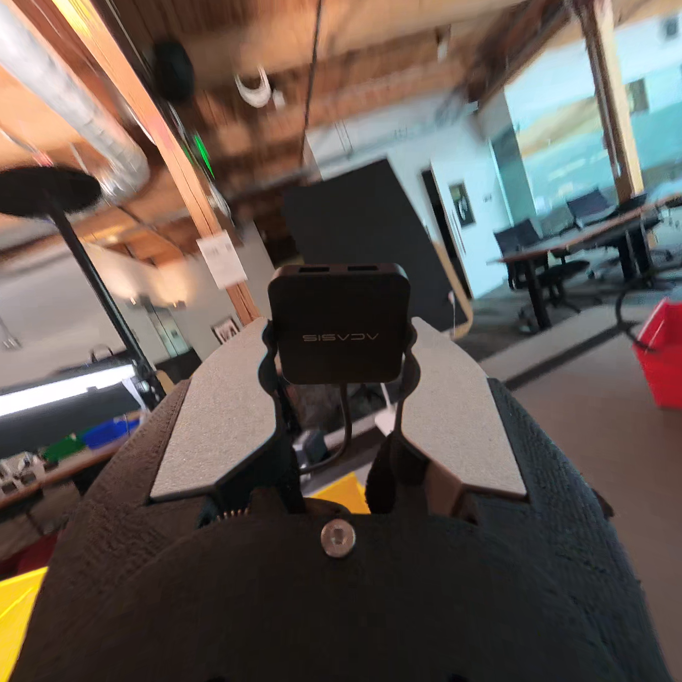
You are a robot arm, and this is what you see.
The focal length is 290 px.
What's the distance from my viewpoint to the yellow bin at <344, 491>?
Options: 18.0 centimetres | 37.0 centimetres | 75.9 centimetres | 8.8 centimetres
37.0 centimetres
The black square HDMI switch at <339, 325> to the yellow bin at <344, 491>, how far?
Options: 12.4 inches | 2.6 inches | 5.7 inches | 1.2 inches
12.4 inches
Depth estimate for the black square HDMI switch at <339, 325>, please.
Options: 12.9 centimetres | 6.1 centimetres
12.9 centimetres
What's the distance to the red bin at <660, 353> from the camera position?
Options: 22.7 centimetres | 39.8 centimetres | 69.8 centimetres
39.8 centimetres
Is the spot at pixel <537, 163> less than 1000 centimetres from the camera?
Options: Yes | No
Yes
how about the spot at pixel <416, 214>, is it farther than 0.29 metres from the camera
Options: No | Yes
Yes
